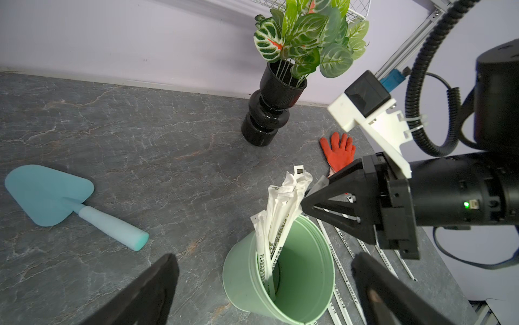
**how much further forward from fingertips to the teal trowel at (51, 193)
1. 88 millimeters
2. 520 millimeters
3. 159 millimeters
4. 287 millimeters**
3

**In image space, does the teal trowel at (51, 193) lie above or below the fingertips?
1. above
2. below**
1

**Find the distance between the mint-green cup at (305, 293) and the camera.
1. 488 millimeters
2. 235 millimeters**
2

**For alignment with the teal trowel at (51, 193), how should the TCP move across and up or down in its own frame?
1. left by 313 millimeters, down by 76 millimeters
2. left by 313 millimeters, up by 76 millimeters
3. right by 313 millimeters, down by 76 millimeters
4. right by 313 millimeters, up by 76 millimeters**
1

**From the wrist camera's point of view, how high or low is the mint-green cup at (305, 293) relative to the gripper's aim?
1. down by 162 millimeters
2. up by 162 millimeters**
1

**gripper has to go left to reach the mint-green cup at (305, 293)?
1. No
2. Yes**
1

